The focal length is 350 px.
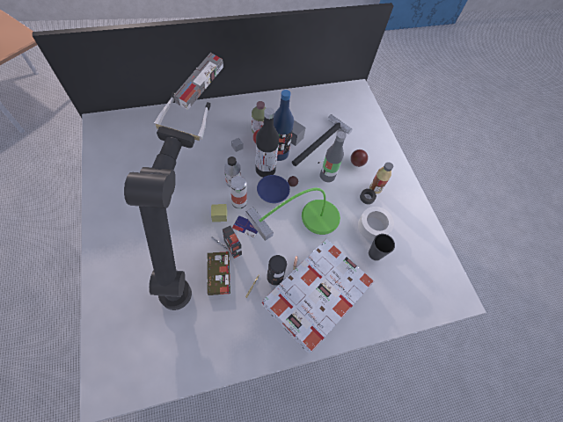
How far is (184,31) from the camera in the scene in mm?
1177

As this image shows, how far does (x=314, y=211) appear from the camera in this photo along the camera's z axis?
1.22m

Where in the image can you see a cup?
(383,245)

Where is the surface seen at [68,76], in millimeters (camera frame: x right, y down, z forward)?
(-746, -469, 1214)

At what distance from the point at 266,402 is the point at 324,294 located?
0.88 metres

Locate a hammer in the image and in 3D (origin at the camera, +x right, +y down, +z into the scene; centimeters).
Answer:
(323,138), at (16.5, -28.6, 136.8)

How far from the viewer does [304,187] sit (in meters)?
1.28

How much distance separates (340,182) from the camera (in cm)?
130.4

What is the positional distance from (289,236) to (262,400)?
91.2 cm

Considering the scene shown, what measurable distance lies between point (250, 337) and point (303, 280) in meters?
0.23

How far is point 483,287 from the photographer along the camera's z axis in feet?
6.44

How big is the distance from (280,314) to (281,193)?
0.44 metres

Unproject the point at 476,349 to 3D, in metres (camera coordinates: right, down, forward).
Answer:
(1.009, 0.718, 1.798)

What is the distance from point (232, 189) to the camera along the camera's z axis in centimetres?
111.2

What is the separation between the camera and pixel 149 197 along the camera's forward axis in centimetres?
70.8

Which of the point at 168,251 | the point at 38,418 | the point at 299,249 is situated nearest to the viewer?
the point at 168,251

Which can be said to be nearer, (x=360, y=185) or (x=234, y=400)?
(x=360, y=185)

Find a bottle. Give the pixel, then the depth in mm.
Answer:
(382,178), 1204 mm

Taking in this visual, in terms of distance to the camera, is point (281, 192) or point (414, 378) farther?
point (414, 378)

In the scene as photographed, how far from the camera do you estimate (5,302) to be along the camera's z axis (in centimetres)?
173.0
